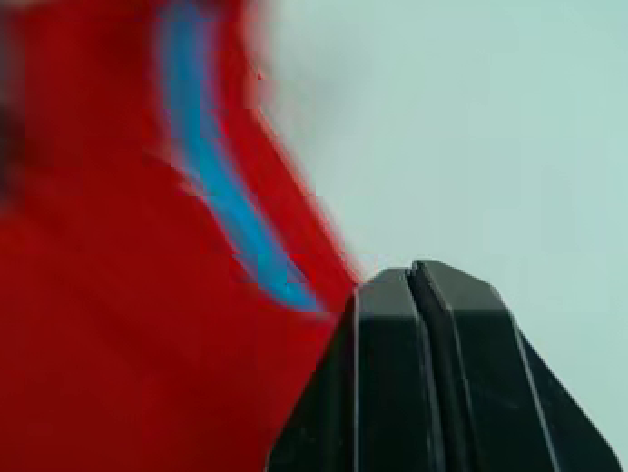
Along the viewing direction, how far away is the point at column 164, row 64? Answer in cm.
22.2 cm
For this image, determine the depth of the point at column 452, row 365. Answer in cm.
6.7 cm
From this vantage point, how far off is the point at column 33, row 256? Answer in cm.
18.8 cm
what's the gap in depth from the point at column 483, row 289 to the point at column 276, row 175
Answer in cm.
12.9 cm
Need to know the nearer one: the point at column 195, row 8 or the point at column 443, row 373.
the point at column 443, row 373
